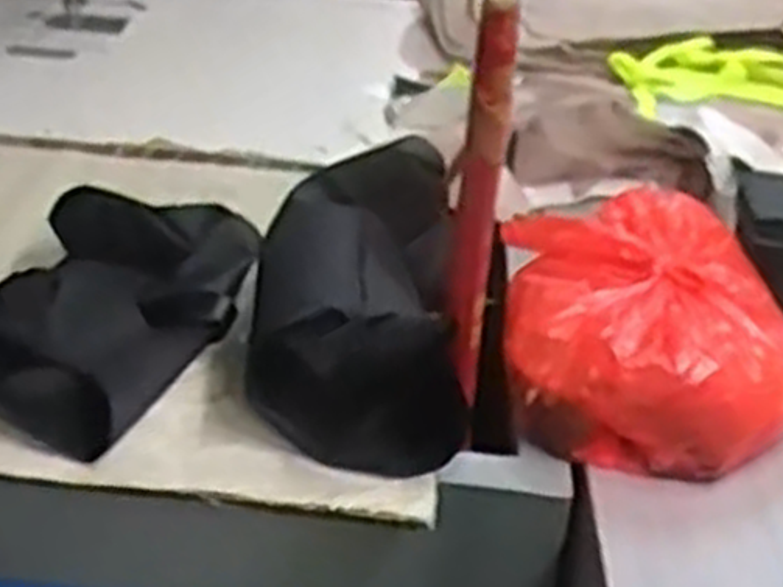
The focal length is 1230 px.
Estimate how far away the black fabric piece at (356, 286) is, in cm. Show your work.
Opposite edges: (360, 152), (392, 478)
Physical size: about 22.6 cm
Apparent size = sqrt((392 - 360)^2 + (478 - 152)^2) = 328 px
Distance = focal length * physical size / apparent size = 1230 * 22.6 / 328 = 84.8 cm
